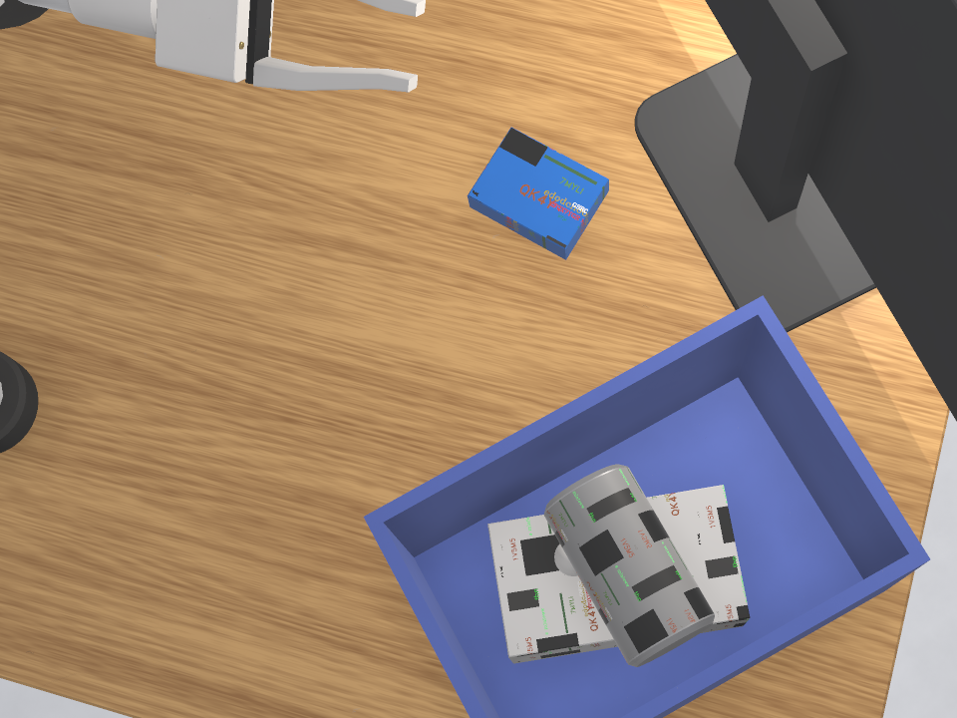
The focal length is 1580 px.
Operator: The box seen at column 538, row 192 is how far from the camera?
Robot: approximately 4.0 ft
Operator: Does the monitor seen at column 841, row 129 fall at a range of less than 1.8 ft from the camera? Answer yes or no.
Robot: no
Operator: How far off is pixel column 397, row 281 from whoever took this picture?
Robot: approximately 4.1 ft
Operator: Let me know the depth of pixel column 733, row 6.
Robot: approximately 3.7 ft
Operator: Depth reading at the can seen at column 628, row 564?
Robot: approximately 3.4 ft
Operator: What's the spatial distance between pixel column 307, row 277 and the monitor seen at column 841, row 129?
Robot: approximately 1.4 ft
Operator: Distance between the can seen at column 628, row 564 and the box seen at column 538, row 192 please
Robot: approximately 1.1 ft
